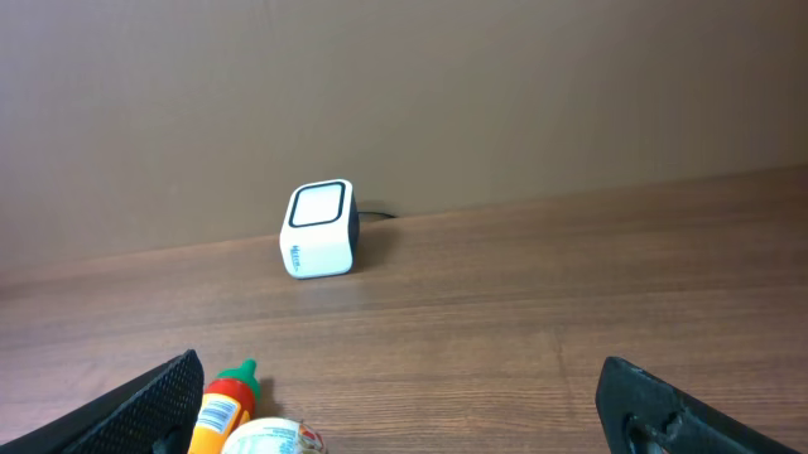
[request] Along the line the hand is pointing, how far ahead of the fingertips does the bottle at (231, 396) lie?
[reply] ~153 millimeters.
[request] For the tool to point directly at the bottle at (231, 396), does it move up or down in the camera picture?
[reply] Down.
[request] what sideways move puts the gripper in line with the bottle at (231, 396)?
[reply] 128 millimeters to the left.
